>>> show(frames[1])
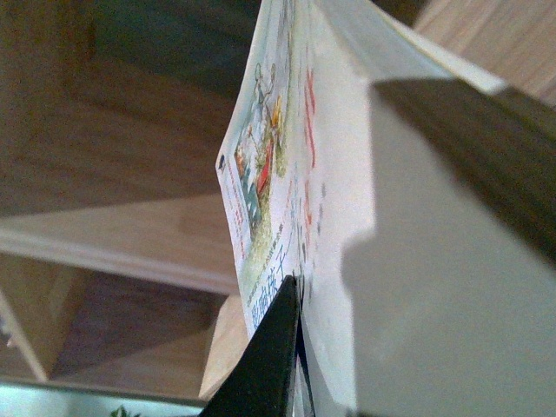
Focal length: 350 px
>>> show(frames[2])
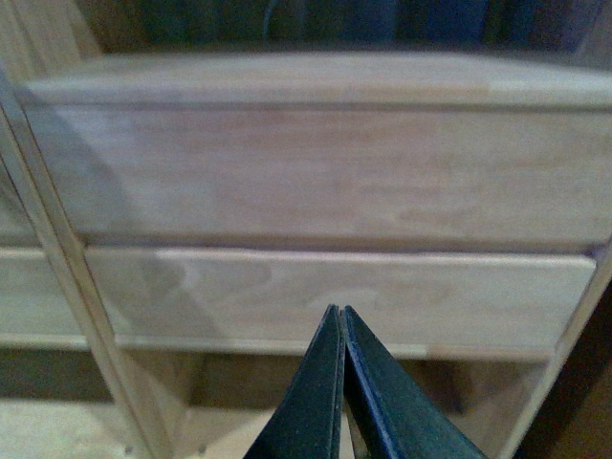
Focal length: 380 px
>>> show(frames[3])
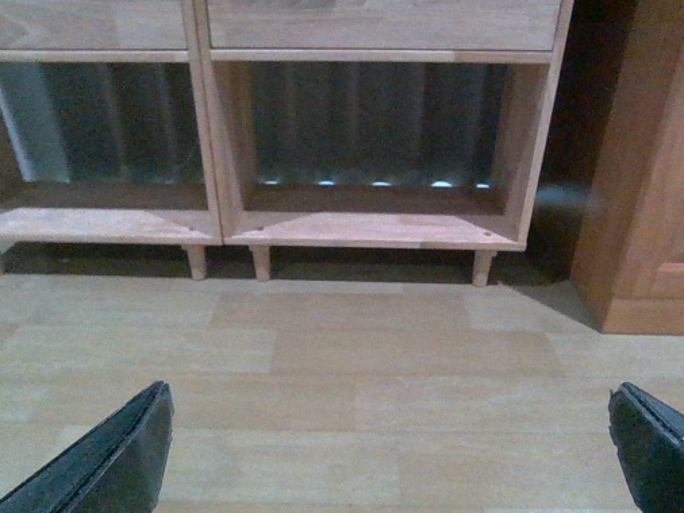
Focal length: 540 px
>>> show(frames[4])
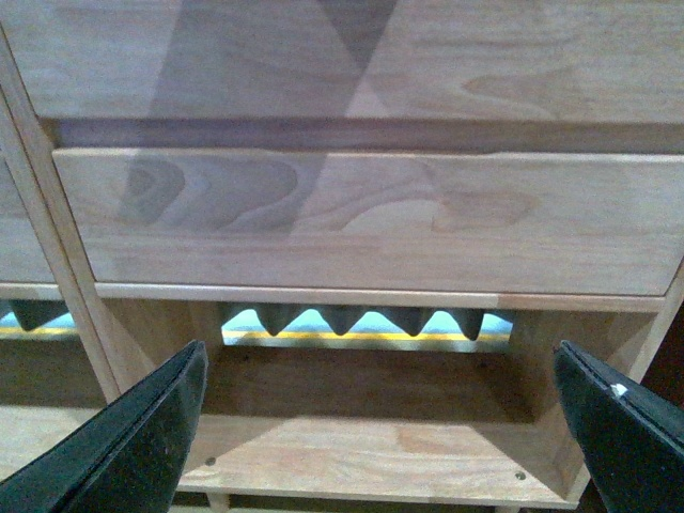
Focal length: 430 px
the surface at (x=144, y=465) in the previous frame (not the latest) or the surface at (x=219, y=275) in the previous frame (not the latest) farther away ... the surface at (x=219, y=275) in the previous frame (not the latest)
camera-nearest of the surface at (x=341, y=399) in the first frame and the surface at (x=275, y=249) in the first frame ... the surface at (x=341, y=399) in the first frame
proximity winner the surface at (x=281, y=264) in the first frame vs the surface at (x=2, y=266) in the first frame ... the surface at (x=281, y=264) in the first frame
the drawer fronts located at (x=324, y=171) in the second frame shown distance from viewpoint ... 35.3 cm
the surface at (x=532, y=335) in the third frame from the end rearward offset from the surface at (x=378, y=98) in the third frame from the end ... 14.5 cm
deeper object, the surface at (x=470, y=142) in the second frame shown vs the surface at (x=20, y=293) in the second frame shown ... the surface at (x=20, y=293) in the second frame shown
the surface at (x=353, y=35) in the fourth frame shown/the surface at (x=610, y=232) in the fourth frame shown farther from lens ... the surface at (x=610, y=232) in the fourth frame shown
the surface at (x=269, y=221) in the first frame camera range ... 13.0 cm
